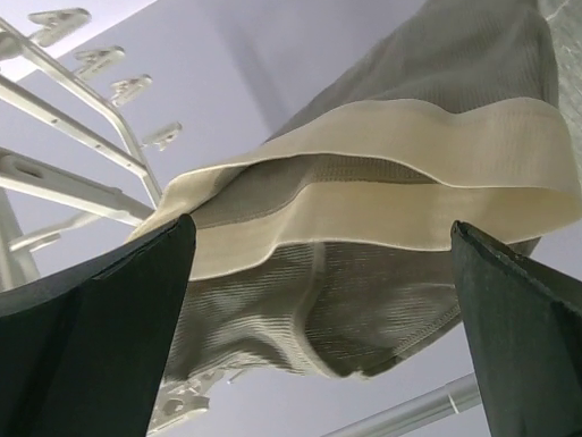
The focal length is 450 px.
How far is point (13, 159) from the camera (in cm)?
29.1
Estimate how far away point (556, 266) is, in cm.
57.0
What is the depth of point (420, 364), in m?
0.588
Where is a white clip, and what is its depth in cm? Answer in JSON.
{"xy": [60, 23], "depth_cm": 42.0}
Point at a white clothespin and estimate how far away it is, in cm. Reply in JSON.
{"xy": [126, 89], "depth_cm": 57.3}
